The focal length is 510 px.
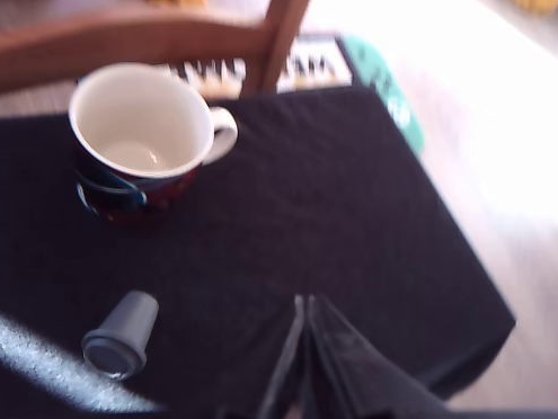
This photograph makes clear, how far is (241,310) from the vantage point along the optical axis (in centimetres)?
36.0

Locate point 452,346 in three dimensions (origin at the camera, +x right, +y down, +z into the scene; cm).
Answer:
(13.9, 11.0, 41.3)

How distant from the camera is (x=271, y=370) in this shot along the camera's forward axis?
0.092 metres

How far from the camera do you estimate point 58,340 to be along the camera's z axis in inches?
12.20

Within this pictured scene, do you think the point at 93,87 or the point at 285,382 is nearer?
the point at 285,382

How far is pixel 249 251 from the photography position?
1.253ft

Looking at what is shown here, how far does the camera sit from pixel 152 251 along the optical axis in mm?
354

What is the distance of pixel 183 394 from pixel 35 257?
12.6 cm

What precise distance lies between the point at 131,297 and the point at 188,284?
0.044 m

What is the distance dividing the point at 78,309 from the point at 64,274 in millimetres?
24

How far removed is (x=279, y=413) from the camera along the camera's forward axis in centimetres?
9.3

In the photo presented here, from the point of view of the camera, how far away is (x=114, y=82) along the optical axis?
0.325m

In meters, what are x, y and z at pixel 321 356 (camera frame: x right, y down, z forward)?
(0.009, 0.029, 0.103)

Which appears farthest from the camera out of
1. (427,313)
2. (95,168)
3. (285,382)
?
(427,313)

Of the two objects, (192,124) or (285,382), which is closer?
(285,382)

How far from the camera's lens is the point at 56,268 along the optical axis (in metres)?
0.327

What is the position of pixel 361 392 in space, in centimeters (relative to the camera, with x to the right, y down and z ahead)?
(1.3, 3.0, 8.4)

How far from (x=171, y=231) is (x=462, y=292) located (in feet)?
0.832

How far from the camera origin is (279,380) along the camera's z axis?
0.092 m

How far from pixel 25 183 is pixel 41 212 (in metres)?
0.024

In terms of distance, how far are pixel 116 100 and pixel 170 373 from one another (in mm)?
179

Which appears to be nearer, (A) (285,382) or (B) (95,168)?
(A) (285,382)

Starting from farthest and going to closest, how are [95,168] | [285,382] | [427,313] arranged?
1. [427,313]
2. [95,168]
3. [285,382]
